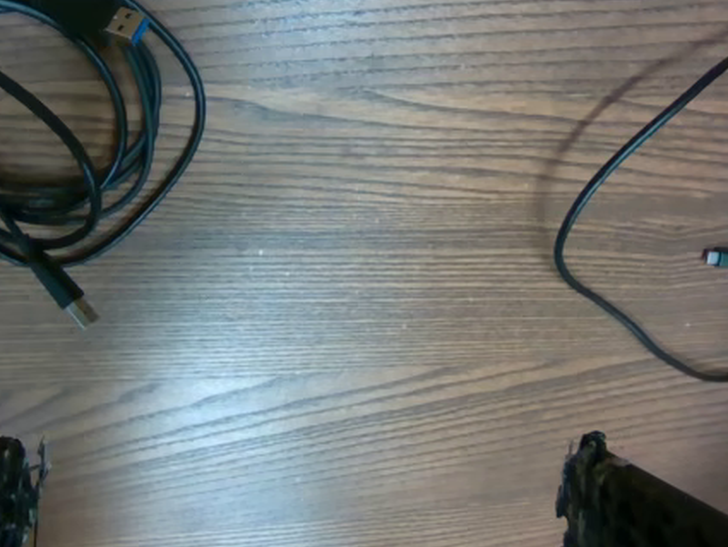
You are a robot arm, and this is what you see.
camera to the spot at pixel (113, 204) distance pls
about 25.9 cm
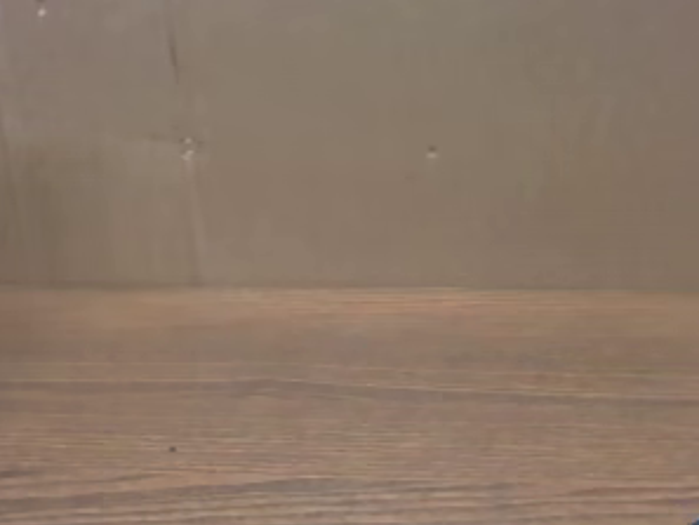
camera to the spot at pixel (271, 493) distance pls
about 39.3 cm
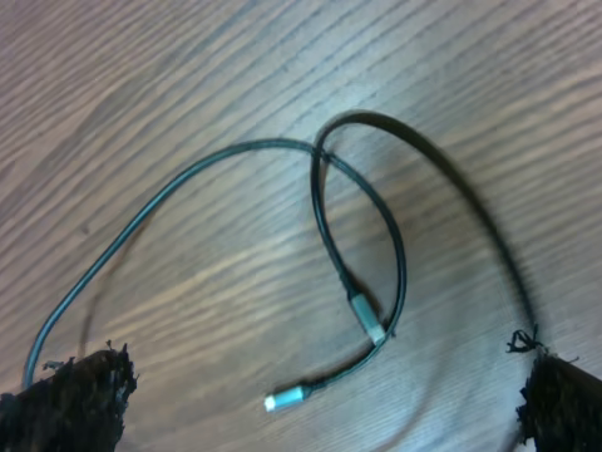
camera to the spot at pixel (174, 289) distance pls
about 26.5 cm
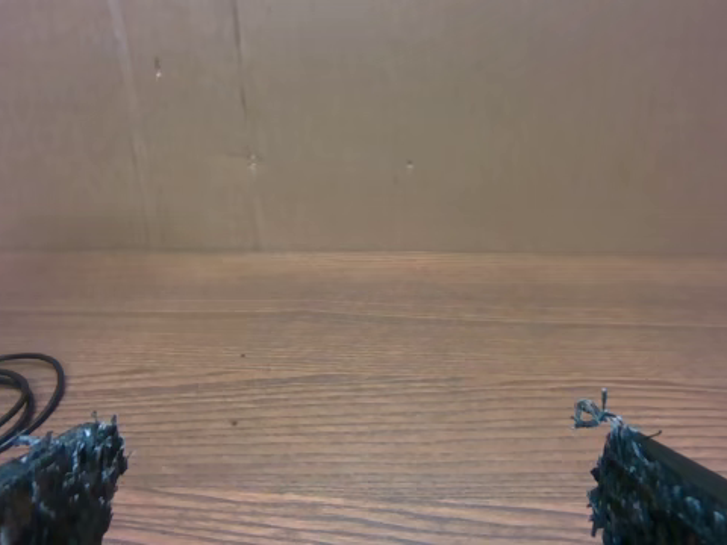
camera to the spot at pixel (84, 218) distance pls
about 64.5 cm
